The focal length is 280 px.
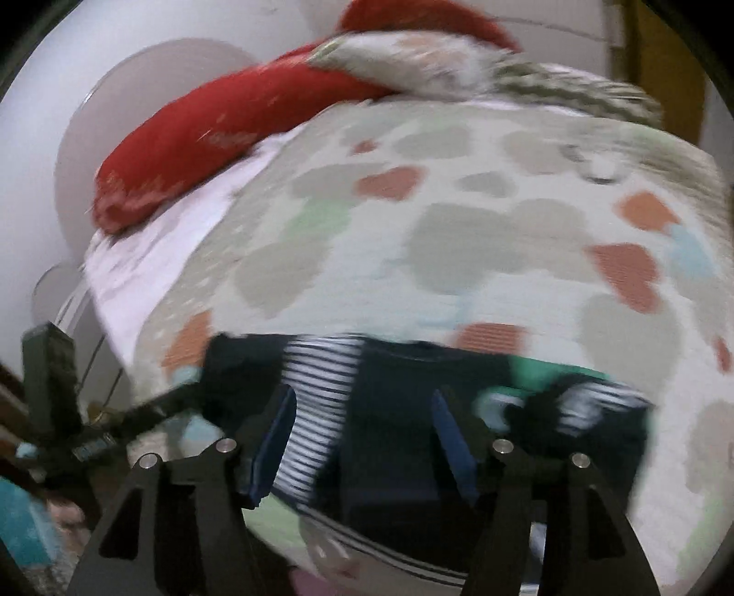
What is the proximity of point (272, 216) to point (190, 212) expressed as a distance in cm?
30.3

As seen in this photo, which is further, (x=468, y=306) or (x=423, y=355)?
(x=468, y=306)

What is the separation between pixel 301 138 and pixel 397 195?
1.060 feet

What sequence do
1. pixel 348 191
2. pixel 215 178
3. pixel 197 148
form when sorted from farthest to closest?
pixel 215 178 → pixel 197 148 → pixel 348 191

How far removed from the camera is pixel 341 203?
34.6 centimetres

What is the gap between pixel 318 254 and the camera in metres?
0.306

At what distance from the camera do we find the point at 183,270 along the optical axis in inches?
14.34

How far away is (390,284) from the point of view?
25.8cm

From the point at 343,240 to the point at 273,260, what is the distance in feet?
0.295

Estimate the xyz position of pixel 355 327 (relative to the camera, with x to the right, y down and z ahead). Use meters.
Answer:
(-0.006, 0.010, 0.246)

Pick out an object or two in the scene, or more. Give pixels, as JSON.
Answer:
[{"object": "pants", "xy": [389, 404]}]

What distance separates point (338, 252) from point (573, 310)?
241 mm

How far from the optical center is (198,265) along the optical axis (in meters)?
0.366

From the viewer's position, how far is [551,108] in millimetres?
369

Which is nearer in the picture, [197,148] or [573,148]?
[573,148]

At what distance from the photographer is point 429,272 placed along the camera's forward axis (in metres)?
0.252

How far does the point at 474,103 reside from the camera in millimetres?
441

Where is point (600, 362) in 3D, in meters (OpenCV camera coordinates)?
(0.191, 0.038, 0.164)
